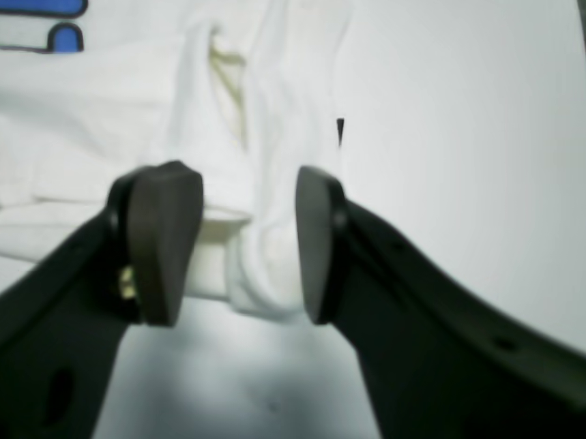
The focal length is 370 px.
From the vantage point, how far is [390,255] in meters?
0.08

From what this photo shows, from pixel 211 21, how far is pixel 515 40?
0.17 meters

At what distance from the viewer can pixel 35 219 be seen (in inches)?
6.14

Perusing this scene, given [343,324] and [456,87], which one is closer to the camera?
[343,324]

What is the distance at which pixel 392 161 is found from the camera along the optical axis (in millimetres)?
201

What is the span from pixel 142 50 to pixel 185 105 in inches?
1.71

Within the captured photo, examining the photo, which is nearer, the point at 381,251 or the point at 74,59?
the point at 381,251

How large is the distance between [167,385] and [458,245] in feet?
0.51

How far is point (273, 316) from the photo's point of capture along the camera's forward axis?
0.18 meters

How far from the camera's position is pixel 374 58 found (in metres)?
0.21

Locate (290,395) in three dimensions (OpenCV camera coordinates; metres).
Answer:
(-0.002, 0.081, 0.177)

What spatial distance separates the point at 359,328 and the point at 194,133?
0.09 m

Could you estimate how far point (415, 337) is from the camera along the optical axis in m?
0.07

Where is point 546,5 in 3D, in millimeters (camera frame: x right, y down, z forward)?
(143, -123, 232)

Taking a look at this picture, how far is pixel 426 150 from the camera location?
8.08 inches

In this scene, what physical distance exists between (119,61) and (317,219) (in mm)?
122

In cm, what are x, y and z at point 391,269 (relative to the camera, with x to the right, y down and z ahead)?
(1.8, 1.0, 7.5)

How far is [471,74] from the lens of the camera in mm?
216

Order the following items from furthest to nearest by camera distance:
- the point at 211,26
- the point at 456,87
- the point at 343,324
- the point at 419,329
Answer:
1. the point at 456,87
2. the point at 211,26
3. the point at 343,324
4. the point at 419,329

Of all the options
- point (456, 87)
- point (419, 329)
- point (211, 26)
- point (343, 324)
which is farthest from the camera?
point (456, 87)

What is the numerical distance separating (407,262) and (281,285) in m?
0.10

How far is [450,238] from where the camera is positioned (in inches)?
7.93

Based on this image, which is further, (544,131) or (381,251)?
(544,131)
